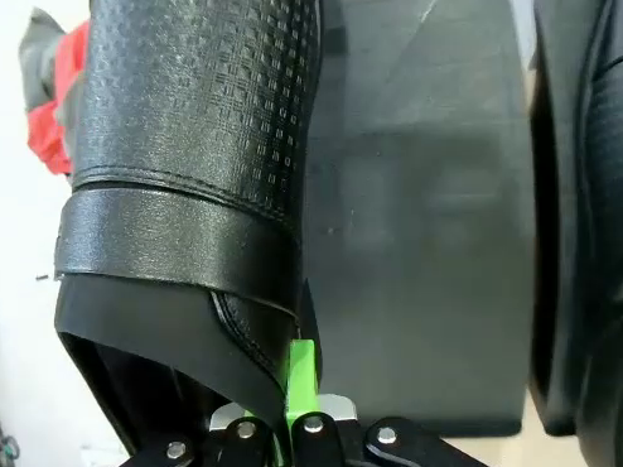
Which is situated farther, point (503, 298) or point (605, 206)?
point (503, 298)

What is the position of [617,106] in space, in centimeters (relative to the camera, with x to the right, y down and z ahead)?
(13.4, -5.5, 16.3)

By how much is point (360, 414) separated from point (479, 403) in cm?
7.4

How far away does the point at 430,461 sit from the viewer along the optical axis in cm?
9.0

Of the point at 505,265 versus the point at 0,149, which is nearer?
the point at 505,265

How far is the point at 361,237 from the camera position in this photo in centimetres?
24.1

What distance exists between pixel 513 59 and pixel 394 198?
3.66 inches

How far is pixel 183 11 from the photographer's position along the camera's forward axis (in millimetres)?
98

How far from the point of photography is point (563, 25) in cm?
18.3

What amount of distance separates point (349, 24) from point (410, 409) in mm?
218

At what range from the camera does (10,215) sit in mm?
1776

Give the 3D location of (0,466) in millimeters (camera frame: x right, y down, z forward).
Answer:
(-1680, 1272, 1852)

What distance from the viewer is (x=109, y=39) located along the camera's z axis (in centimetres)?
10.1

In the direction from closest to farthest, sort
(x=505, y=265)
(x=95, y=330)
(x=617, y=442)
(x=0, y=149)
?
(x=95, y=330) < (x=617, y=442) < (x=505, y=265) < (x=0, y=149)

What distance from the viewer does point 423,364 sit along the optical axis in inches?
9.77

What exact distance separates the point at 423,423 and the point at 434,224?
12.3 cm

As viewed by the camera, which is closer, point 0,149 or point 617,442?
point 617,442

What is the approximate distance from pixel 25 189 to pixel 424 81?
2020 millimetres

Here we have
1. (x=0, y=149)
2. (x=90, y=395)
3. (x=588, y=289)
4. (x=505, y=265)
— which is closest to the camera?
(x=588, y=289)

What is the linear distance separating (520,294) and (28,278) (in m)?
2.033

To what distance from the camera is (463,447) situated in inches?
12.10

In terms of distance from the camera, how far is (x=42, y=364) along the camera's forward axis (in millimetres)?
1714

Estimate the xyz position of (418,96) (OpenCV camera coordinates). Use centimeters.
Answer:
(5.3, -6.7, 21.4)
